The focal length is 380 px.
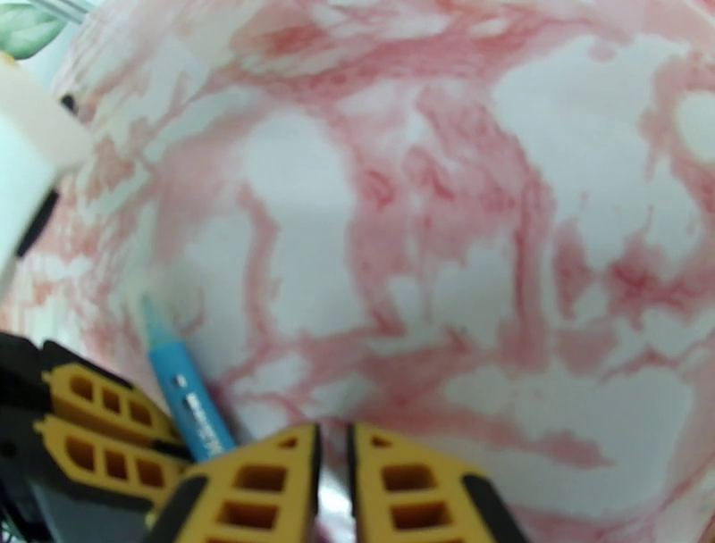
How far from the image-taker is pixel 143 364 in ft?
0.46

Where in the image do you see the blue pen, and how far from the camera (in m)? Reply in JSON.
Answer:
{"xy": [193, 403], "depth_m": 0.108}

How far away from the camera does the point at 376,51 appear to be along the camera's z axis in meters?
0.11

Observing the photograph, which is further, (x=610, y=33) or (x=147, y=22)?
(x=147, y=22)

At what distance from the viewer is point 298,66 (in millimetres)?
124

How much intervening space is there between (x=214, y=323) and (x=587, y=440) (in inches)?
4.76

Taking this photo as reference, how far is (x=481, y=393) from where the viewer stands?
8.2cm

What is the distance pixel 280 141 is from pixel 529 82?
82mm

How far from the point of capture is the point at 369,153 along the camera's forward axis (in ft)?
0.34

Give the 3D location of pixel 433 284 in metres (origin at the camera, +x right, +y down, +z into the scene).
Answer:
(0.024, 0.007, 0.092)

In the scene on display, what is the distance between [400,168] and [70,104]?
0.30 metres

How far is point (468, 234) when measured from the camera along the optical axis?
8.9cm

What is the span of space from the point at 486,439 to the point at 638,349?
0.04 meters

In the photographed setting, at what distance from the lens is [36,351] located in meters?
0.09

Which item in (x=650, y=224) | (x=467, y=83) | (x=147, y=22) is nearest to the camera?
(x=650, y=224)

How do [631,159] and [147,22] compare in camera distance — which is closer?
[631,159]

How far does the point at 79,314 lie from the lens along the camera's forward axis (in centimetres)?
17.7

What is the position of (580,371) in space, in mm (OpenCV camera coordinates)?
(58, 27, 71)
